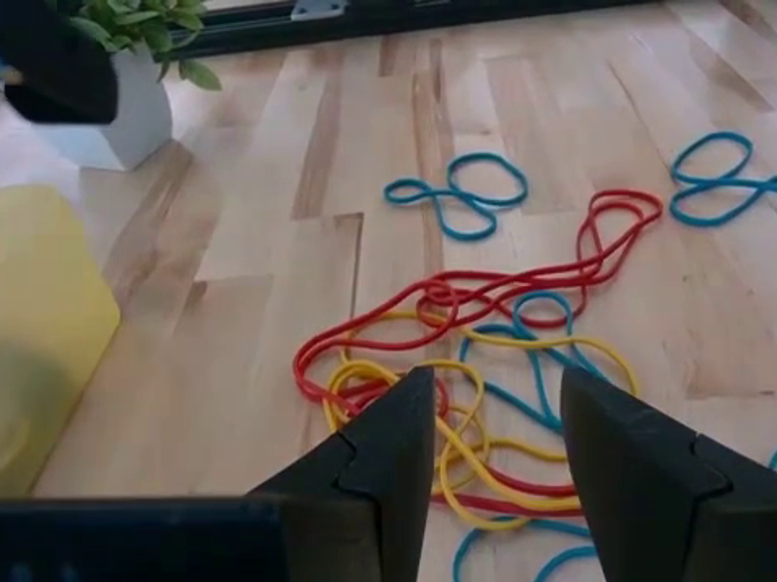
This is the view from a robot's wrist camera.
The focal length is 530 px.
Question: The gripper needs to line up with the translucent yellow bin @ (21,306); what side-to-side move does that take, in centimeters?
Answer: 17.0 cm to the left

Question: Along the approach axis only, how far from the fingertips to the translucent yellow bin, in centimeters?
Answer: 8.3 cm

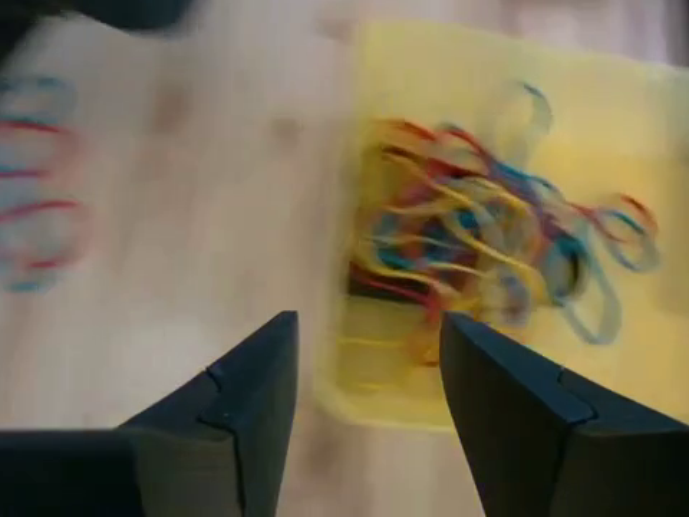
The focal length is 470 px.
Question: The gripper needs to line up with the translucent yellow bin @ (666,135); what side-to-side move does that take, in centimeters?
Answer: 19.1 cm to the right

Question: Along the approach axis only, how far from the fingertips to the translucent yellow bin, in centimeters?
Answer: 19.3 cm

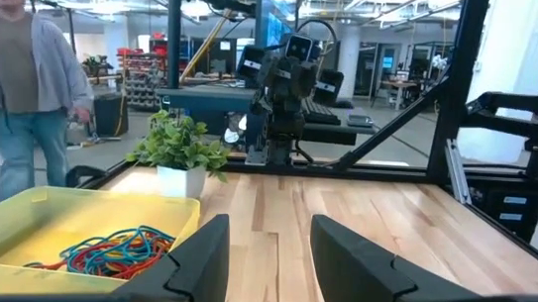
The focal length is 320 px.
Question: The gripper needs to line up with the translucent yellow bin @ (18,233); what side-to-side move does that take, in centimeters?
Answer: 28.2 cm to the left

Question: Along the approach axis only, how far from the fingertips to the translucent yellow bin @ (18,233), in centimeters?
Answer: 23.8 cm

